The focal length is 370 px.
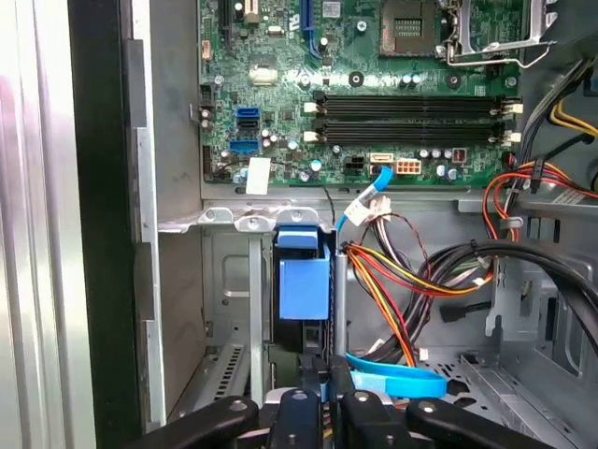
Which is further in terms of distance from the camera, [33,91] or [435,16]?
[33,91]

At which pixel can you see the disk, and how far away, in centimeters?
(302,333), 16.4 centimeters

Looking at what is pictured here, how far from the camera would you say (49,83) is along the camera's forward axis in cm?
30.3

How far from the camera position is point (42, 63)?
30.1 cm

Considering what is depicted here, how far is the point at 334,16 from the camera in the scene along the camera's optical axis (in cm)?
27.7

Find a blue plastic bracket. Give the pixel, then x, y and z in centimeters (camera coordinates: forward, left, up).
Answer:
(306, 281), at (15.7, -0.3, -2.2)

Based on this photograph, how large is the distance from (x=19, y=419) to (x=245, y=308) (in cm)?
23.8

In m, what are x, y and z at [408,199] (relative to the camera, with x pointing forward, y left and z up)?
(0.301, -0.090, 0.024)

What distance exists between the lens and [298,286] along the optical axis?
15.7 centimetres

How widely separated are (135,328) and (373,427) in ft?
0.325

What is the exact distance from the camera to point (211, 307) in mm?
317

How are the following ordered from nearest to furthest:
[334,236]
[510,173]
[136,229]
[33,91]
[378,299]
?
[136,229]
[334,236]
[378,299]
[510,173]
[33,91]

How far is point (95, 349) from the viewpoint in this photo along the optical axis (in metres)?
0.144

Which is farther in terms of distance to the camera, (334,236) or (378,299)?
(378,299)

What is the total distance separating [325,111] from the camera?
0.279m

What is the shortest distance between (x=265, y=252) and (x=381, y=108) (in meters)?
0.173

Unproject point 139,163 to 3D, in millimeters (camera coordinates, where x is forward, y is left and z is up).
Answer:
(143, 62, 26)

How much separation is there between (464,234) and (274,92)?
0.632ft

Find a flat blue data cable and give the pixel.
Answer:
(396, 380)

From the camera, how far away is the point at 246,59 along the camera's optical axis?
28.1cm
